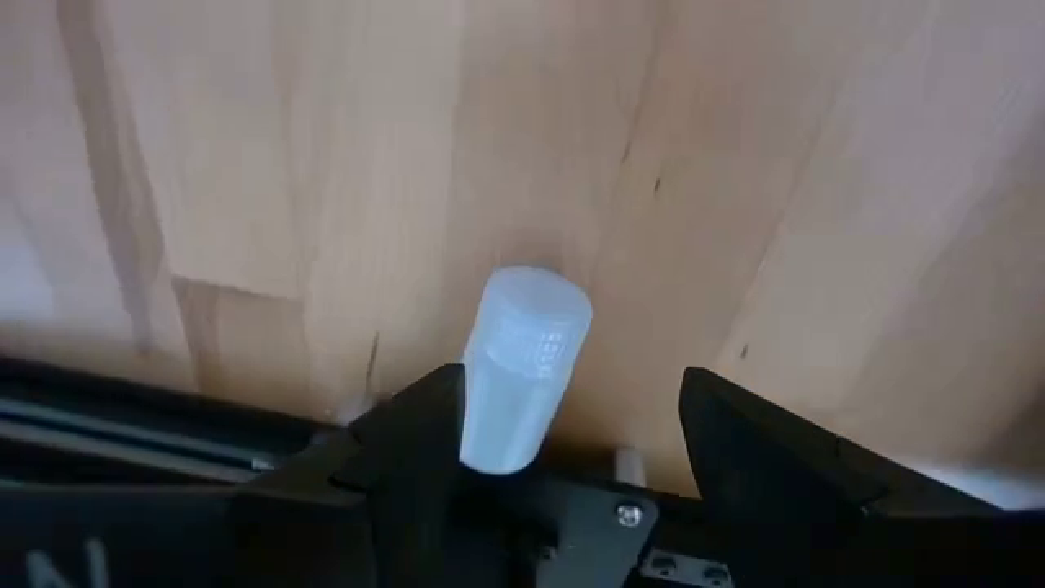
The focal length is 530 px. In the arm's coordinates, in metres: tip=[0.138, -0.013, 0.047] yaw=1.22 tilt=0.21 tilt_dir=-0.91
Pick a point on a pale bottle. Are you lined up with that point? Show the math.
Pale bottle: at (523, 373)
Spot straight below the gripper: (583, 260)
Offset right in the image ≈ -0.015 m
Offset up in the image ≈ -0.025 m
Image right, in the arm's axes = (cos(yaw), sin(yaw)) = (cos(1.22), sin(1.22)) = (0.344, 0.939)
Image up, in the arm's axes = (-sin(yaw), cos(yaw)) = (-0.939, 0.344)
Move = offset right * image right + offset up * image up = -0.015 * (0.344, 0.939) + (-0.025) * (-0.939, 0.344) = (0.018, -0.023) m
Target = tip + move = (0.138, -0.013) + (0.018, -0.023) = (0.156, -0.036) m
Distance to move = sqrt(0.018^2 + (-0.023)^2) = 0.029 m
Lined up (within 0.02 m)? 0.029 >= 0.02, so no
